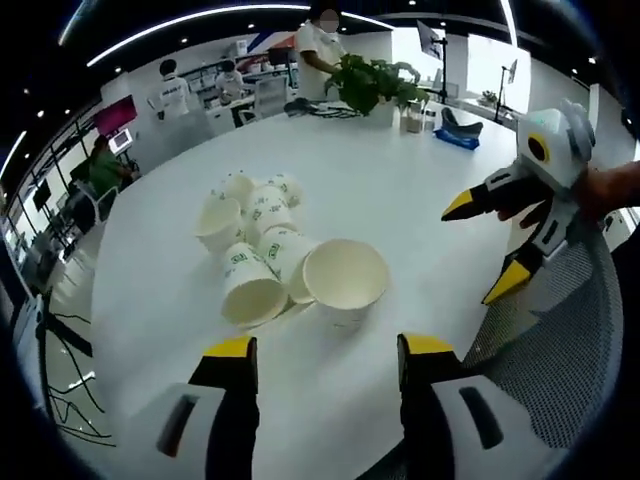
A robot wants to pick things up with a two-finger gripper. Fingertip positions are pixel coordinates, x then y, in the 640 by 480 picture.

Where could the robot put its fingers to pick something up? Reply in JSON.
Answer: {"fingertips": [[298, 287], [393, 289]]}

